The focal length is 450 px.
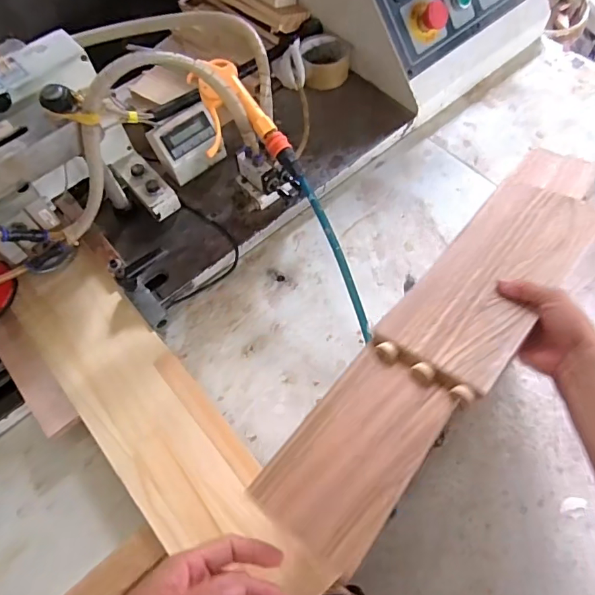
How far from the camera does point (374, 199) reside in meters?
0.68

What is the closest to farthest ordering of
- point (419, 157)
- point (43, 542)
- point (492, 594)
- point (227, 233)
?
point (43, 542)
point (227, 233)
point (419, 157)
point (492, 594)

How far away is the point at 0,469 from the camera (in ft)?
1.74

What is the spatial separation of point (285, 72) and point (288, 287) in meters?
0.37

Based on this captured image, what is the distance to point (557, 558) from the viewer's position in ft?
3.74

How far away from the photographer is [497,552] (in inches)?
43.52

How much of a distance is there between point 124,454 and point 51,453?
10.8 cm

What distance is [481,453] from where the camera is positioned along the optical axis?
4.133 ft

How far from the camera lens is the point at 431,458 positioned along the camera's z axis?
129.0cm

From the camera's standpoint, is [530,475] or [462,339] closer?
[462,339]

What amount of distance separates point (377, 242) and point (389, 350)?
0.25 m

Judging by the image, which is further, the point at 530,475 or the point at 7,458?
the point at 530,475

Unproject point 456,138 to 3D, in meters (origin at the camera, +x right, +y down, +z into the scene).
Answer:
(0.254, -0.255, 0.726)

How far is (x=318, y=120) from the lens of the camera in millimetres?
734

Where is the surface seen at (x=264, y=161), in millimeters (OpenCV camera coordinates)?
(-44, -180, 600)

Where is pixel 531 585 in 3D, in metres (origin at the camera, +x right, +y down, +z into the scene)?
(0.557, 0.686, 1.081)

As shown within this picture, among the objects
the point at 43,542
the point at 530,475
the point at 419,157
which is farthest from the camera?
the point at 530,475

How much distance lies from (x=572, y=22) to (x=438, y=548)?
1699 millimetres

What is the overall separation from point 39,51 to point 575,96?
79.8cm

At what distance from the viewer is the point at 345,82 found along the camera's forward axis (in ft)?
2.49

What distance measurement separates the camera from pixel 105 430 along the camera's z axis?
1.650 ft

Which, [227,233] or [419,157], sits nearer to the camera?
[227,233]

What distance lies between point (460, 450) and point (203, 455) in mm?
992
